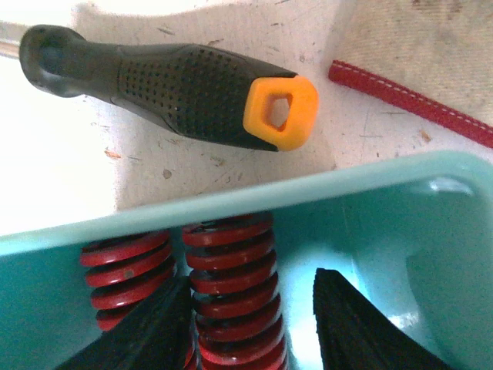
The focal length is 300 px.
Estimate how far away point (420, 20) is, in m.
0.093
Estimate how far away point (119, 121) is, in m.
0.117
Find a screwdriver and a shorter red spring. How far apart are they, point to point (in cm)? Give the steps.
Screwdriver: pixel (204, 92), depth: about 8.4 cm
Shorter red spring: pixel (232, 254), depth: about 8.4 cm
Gap in the image plane: about 4.6 cm
Depth gap = 8.4 - 8.4 = 0.0 cm
Total distance = sqrt(gap in the image plane^2 + depth gap^2) = sqrt(4.6^2 + 0.0^2) = 4.6 cm
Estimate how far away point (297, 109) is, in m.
0.084
